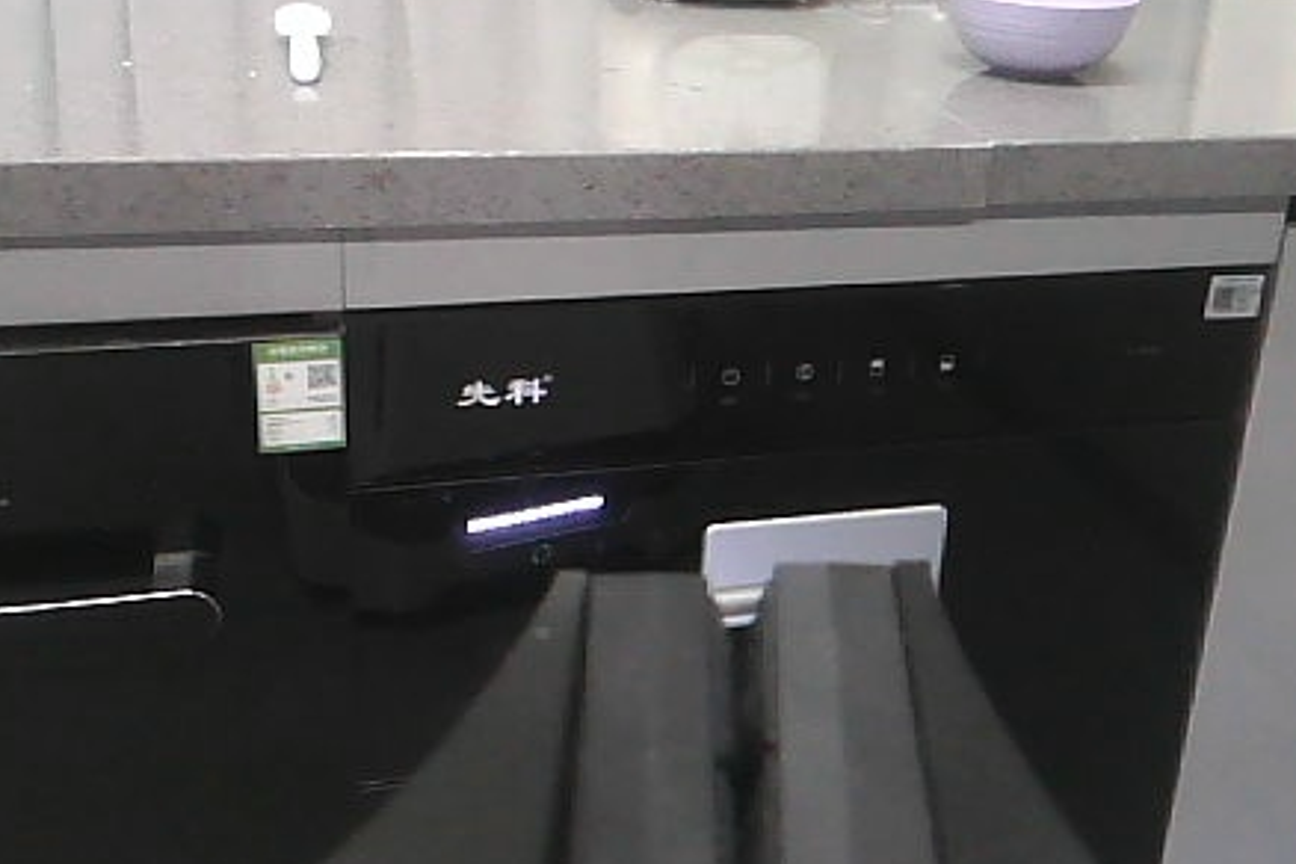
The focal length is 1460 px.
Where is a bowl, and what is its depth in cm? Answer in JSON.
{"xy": [1051, 28], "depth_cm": 100.1}
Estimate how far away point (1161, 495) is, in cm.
101.4
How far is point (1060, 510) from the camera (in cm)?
99.4
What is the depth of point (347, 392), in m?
0.818
